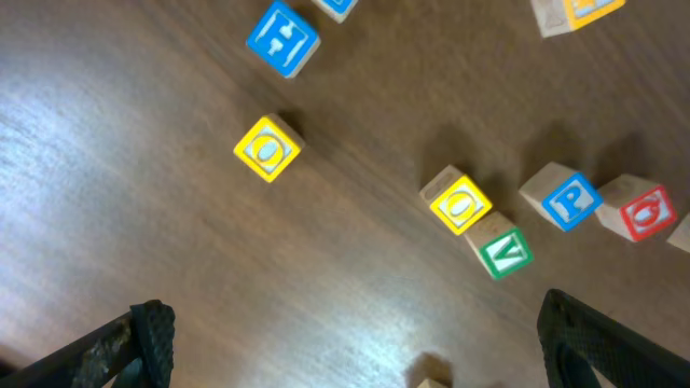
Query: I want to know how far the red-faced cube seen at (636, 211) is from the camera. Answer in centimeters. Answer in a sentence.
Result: Relative to the camera, the red-faced cube seen at (636, 211) sits at a depth of 22.7 centimeters.
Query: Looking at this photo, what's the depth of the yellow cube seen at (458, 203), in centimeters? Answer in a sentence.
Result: The distance between the lens and the yellow cube seen at (458, 203) is 22.5 centimeters.
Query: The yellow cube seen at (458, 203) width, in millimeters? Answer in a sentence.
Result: Measured across, the yellow cube seen at (458, 203) comes to 39 millimeters.
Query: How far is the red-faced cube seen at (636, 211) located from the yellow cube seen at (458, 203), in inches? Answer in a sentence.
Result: In the real scene, the red-faced cube seen at (636, 211) and the yellow cube seen at (458, 203) are separated by 4.6 inches, point to point.
